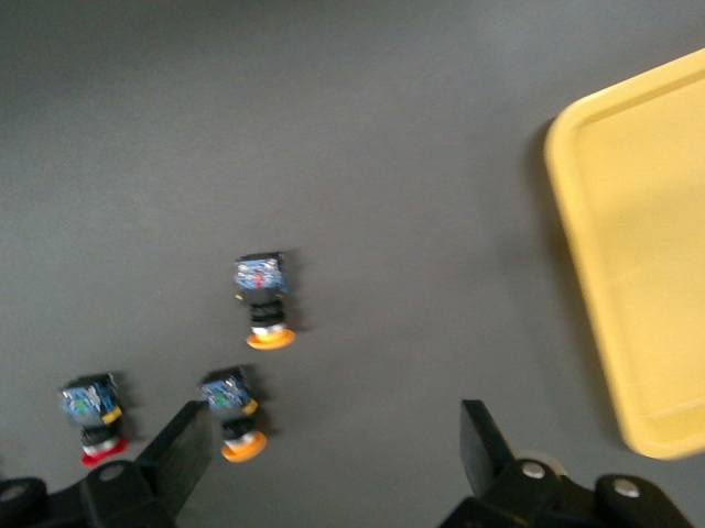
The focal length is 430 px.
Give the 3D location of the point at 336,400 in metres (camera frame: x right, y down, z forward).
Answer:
(-0.018, 0.129, 0.407)

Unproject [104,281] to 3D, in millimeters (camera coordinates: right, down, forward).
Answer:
(-225, 14, 378)

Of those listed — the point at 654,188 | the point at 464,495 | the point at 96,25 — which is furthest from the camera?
the point at 464,495

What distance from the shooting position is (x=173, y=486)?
0.121 m

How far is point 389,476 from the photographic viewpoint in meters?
0.428

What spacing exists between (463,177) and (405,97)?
7.9 centimetres

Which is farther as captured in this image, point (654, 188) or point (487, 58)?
point (654, 188)

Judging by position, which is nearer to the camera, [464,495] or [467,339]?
[467,339]

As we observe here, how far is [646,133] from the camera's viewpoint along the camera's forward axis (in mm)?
338

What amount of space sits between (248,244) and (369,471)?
255 millimetres

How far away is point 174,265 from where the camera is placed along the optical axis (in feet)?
1.227

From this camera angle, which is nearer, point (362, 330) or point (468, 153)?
point (468, 153)

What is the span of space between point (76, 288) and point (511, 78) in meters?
0.412

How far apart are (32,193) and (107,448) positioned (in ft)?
0.787

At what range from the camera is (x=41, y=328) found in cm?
39.0

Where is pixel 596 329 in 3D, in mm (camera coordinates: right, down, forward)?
(206, 55, 361)

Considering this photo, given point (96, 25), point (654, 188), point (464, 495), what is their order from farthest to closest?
point (464, 495) → point (654, 188) → point (96, 25)

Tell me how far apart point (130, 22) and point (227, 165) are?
0.416ft

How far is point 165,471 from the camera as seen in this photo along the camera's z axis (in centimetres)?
11.7

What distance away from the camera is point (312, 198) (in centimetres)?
35.8

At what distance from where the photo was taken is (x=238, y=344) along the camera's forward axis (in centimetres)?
39.4

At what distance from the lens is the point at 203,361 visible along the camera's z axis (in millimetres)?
398

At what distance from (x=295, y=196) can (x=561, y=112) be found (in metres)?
0.224
